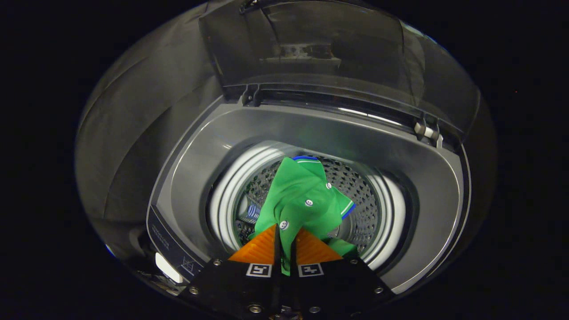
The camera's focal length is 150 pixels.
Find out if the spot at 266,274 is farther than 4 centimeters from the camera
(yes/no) yes
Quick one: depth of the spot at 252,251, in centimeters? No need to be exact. 9 centimeters
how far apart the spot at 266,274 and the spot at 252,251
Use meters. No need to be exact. 0.04 meters
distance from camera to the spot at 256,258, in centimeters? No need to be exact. 8 centimeters
